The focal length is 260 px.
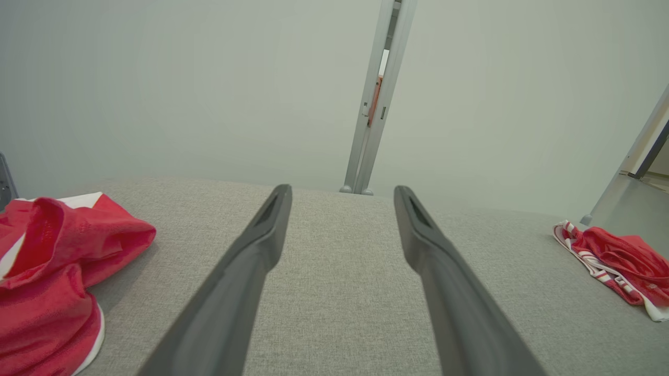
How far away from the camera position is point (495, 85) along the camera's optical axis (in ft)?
2.374

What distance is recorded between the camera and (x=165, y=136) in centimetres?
69.2

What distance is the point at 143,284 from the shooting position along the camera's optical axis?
0.236 m

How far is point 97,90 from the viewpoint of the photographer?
0.623 metres

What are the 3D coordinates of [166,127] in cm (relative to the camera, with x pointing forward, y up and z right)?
(68.1, 14.1, -45.0)

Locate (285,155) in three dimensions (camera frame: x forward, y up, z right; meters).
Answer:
(0.754, 0.069, -0.141)

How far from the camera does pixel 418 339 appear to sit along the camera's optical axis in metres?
0.234

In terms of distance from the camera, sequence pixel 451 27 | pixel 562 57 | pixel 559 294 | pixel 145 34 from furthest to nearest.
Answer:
pixel 562 57
pixel 451 27
pixel 145 34
pixel 559 294

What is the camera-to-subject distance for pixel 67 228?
16.5 centimetres

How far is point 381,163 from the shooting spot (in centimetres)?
79.3

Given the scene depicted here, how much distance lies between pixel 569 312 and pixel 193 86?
83.9cm

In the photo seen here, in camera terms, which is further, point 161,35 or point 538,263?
point 161,35

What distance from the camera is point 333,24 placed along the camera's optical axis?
625 millimetres

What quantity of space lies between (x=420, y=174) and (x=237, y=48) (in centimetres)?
63.5

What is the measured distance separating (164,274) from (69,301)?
0.293 ft

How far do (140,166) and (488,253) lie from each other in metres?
0.867

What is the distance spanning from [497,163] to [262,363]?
896 millimetres

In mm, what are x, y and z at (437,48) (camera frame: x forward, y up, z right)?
(668, 345, 275)

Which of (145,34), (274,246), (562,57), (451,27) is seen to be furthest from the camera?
(562,57)

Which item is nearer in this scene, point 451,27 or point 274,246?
point 274,246

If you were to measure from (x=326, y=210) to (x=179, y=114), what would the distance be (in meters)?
0.526

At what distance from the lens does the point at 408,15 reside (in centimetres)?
62.7

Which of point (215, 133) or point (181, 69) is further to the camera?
point (215, 133)
